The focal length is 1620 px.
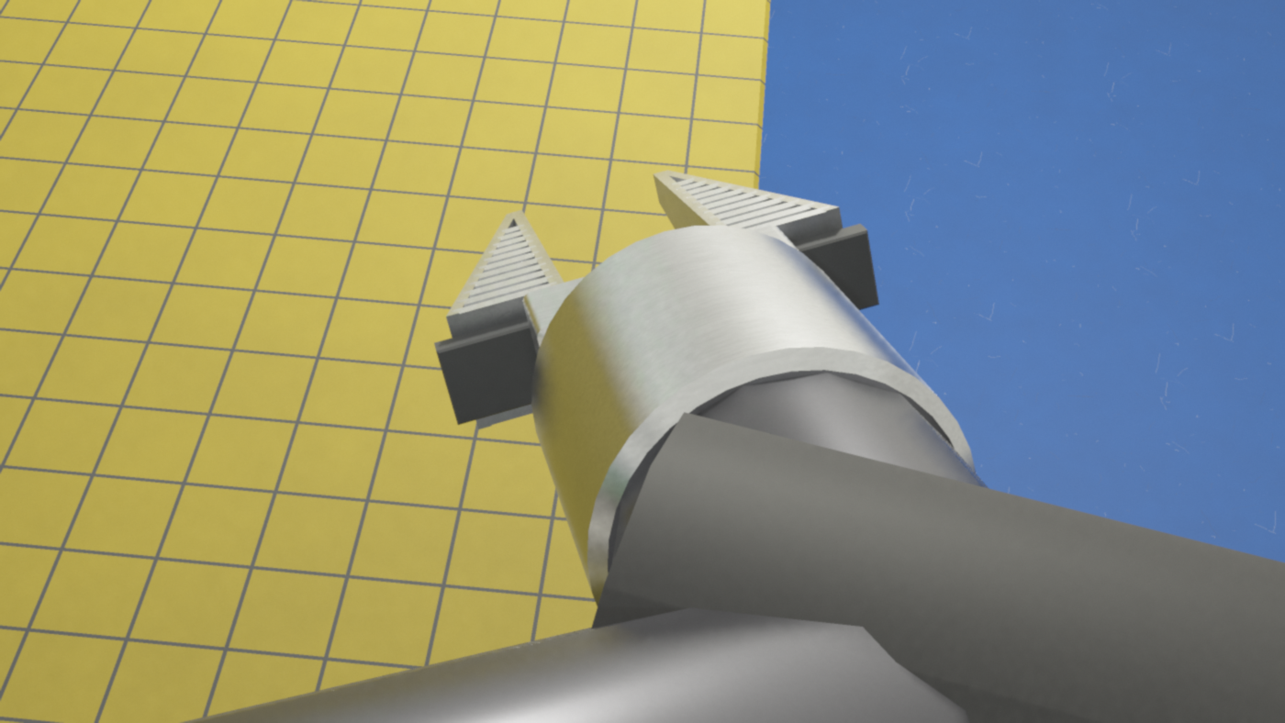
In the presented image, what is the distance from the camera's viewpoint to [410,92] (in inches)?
24.88

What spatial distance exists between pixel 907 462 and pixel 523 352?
147 mm

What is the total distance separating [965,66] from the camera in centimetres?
185.7

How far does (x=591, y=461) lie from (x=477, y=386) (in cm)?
9.5

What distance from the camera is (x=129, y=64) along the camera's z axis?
63.8 centimetres

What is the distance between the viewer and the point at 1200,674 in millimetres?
189

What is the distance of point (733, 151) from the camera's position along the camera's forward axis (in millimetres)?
614

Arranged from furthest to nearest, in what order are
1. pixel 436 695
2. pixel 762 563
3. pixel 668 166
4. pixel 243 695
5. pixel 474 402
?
pixel 668 166 → pixel 243 695 → pixel 474 402 → pixel 762 563 → pixel 436 695

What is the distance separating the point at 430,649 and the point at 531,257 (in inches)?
4.84

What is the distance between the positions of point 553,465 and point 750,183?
0.304 meters

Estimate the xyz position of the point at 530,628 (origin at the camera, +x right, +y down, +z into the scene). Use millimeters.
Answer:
(-32, 76, 464)

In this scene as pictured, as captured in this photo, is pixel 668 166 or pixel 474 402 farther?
pixel 668 166

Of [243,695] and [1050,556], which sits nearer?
[1050,556]

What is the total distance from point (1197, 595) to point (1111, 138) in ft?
5.456

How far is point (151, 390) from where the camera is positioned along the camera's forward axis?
521mm

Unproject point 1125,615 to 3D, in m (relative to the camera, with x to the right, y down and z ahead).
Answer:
(0.058, 0.030, 0.194)

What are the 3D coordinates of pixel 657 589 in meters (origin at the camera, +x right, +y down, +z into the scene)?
(0.002, 0.027, 0.194)

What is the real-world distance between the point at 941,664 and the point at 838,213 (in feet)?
0.684

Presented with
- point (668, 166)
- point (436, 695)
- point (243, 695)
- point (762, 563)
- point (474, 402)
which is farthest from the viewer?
point (668, 166)

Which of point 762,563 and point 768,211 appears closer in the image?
point 762,563

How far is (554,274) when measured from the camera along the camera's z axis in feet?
1.267

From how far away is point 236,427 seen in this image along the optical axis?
51.2cm

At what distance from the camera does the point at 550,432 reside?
31.9cm
